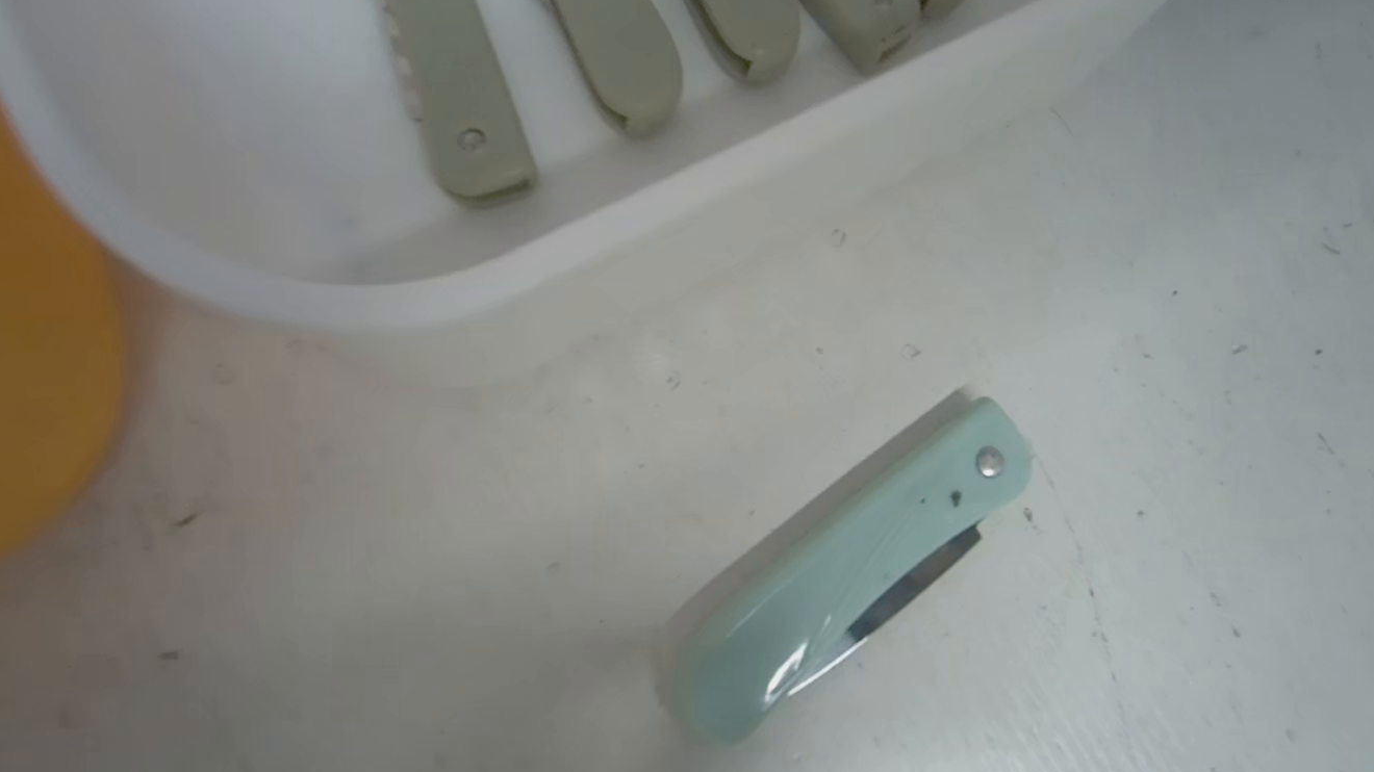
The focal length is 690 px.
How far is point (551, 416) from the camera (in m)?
0.160
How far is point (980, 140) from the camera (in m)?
0.185
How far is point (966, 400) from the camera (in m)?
0.170
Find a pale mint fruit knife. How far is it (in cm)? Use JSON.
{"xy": [823, 582], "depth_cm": 15.6}
